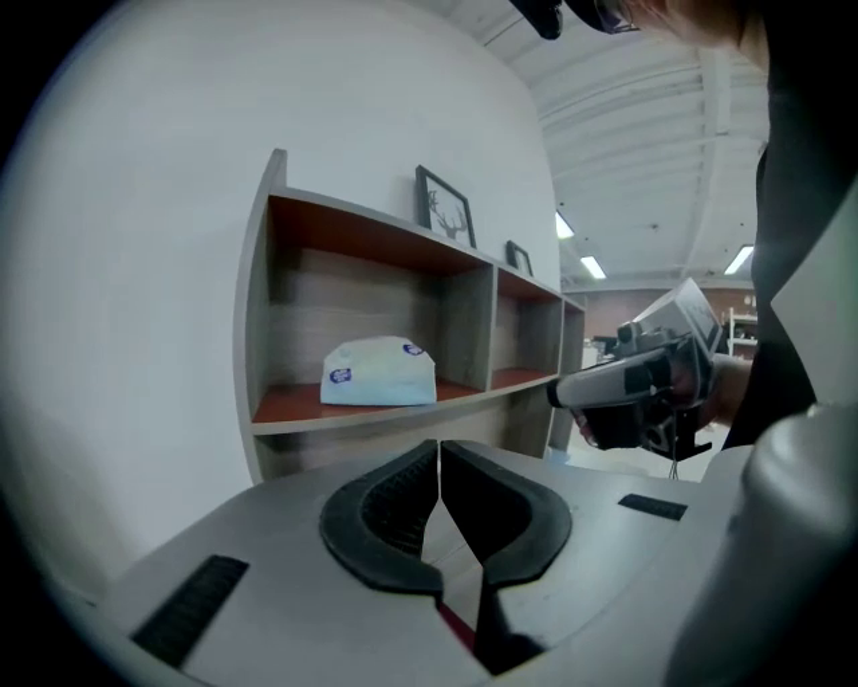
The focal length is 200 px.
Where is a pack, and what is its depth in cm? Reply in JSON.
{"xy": [378, 372], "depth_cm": 21.5}
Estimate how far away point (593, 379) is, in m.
0.127
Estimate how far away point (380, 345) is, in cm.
23.7
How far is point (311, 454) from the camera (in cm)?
27.6
